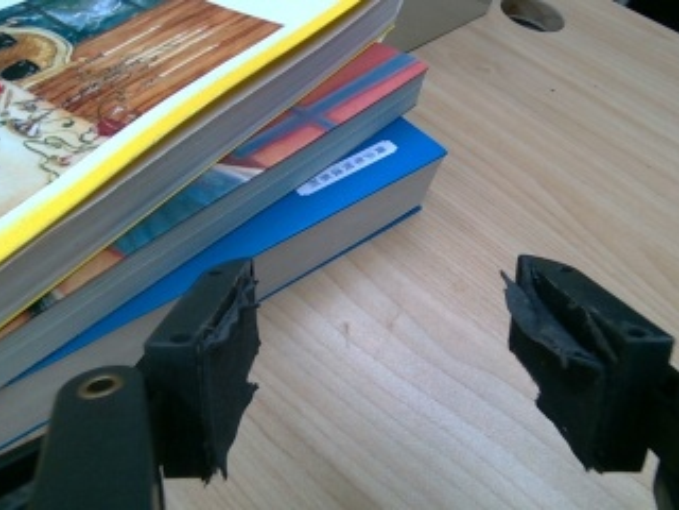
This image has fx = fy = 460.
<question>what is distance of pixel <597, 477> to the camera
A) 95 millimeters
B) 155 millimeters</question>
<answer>B) 155 millimeters</answer>
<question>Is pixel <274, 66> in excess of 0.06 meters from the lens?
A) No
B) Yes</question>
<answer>B) Yes</answer>
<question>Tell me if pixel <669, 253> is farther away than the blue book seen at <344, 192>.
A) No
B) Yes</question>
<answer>B) Yes</answer>
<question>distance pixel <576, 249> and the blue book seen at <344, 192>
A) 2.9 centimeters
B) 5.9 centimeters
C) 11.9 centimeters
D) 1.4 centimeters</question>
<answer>C) 11.9 centimeters</answer>
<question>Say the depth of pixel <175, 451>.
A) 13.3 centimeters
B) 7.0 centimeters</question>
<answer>B) 7.0 centimeters</answer>
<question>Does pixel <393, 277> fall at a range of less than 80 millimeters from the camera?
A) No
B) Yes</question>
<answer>A) No</answer>
